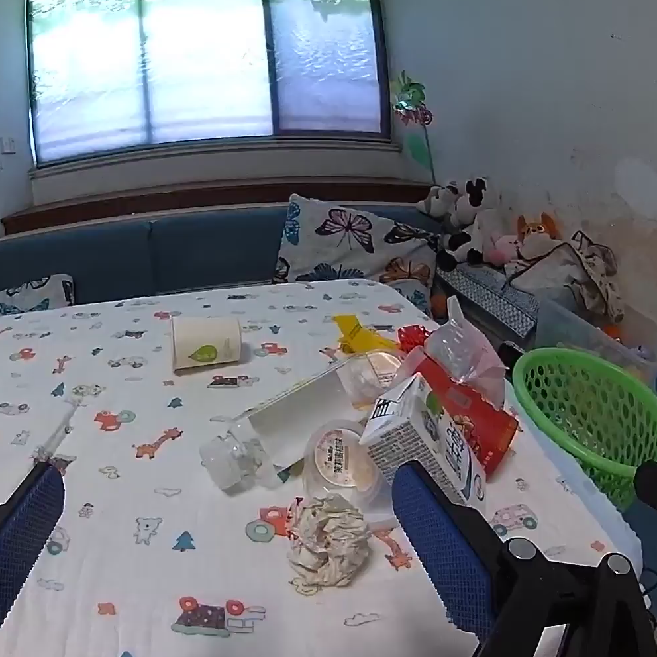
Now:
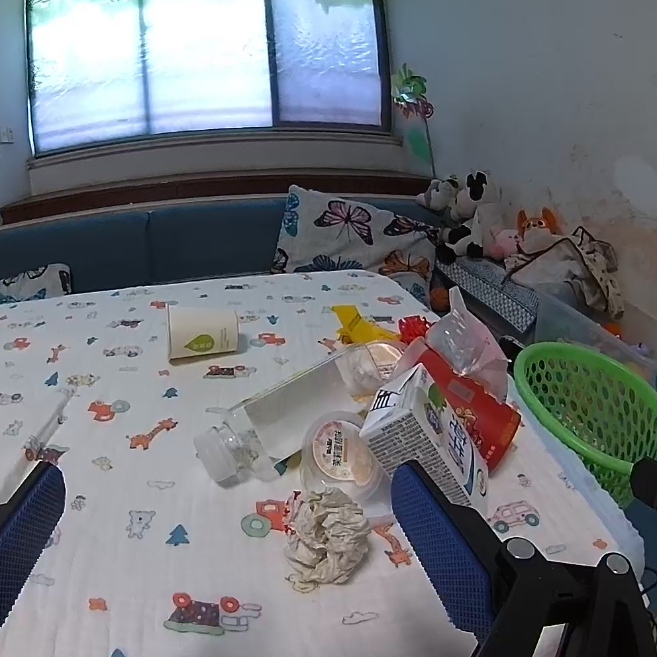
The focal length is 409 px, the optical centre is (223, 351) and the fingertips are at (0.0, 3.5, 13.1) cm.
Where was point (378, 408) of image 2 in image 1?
[378, 417]
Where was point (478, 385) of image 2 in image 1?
[476, 392]
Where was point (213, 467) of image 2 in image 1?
[218, 475]
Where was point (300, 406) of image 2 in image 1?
[302, 415]
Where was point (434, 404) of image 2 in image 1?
[432, 412]
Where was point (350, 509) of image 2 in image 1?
[351, 514]
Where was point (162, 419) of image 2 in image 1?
[167, 429]
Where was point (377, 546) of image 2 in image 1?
[377, 550]
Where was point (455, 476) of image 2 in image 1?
[453, 482]
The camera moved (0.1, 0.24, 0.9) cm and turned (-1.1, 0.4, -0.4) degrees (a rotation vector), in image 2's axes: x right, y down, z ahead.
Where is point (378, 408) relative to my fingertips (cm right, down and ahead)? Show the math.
Match in image 1: (378, 417)
Lens distortion: small
Corrected for the turn = (378, 417) rotated by (1.1, -0.4, 0.4) degrees = (374, 410)
Parallax in x = 374 - 378 = -4 px, too small to triangulate
Estimated depth ≈ 24.9 cm
Right of the camera ≈ 10.0 cm
Down from the camera ≈ 3.7 cm
Offset = (right, down, depth) - fingertips = (10.0, 3.7, 24.9) - (0.0, 3.5, 13.1) = (10.0, 0.2, 11.8) cm
Would the fingertips close on that exact spot? no
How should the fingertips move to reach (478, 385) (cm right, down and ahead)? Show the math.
Match in image 1: (476, 392)
Lens distortion: too large to triangulate
Estimated depth ≈ 28.7 cm
Right of the camera ≈ 20.9 cm
Down from the camera ≈ 2.8 cm
Offset = (right, down, depth) - fingertips = (20.9, 2.8, 28.7) - (0.0, 3.5, 13.1) = (20.9, -0.7, 15.6) cm
Would the fingertips close on that exact spot? no
